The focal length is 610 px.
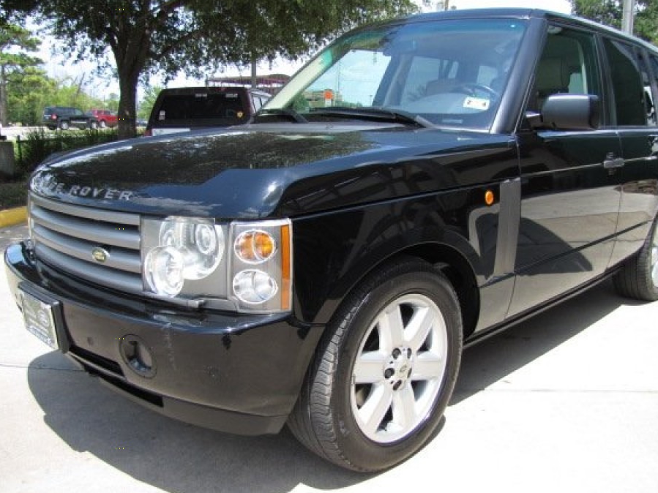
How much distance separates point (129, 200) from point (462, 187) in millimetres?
1339

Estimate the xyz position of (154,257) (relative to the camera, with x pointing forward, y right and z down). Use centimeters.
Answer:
(214, -60, 4)

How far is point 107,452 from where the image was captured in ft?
8.92

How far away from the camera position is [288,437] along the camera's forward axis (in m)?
2.87

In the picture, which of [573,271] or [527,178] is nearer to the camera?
[527,178]

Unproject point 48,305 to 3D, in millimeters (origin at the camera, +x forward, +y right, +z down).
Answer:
(2447, -1105, 233)

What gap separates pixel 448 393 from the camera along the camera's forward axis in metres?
2.75

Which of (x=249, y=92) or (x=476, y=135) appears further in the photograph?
(x=249, y=92)

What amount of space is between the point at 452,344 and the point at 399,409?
0.38m

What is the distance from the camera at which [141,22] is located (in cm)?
1227

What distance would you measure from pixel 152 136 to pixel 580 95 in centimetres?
216

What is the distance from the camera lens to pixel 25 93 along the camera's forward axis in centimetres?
6796

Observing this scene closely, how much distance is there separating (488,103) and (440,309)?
1.08 meters

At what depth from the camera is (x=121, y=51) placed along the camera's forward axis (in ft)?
45.6

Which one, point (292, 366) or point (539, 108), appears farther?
point (539, 108)

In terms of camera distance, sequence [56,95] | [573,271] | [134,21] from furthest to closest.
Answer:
[56,95] > [134,21] > [573,271]

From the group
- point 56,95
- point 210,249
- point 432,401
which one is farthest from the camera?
point 56,95

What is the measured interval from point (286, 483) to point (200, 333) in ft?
2.98

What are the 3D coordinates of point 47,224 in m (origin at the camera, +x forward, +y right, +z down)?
(2.72, -1.23, -0.09)

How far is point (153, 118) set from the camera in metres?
10.2

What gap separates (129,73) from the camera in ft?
44.4

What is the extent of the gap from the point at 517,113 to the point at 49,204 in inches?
85.7

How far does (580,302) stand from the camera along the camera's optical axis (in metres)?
4.92
